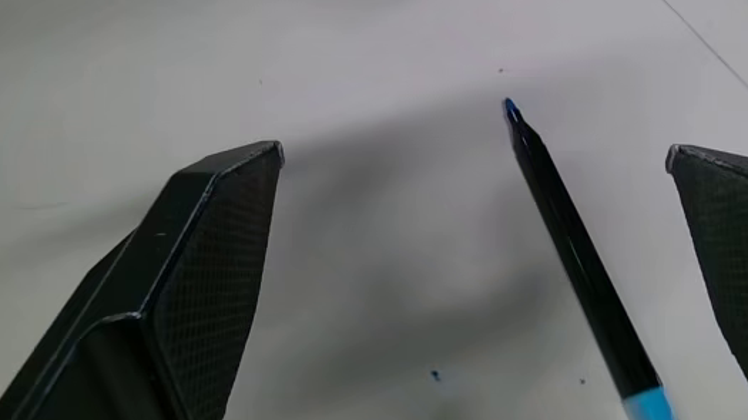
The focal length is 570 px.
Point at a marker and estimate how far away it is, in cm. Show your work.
Location: (577, 254)
Opposite edges: (578, 298), (611, 283)
Apparent size = √((611 − 578)² + (298 − 283)²) = 36 px
Real size ≈ 1.2 cm
Distance = focal length × real size / apparent size = 570 × 1.2 / 36 = 19.0 cm
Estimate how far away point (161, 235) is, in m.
0.066
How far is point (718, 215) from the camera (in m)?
0.087
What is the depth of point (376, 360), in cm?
15.5
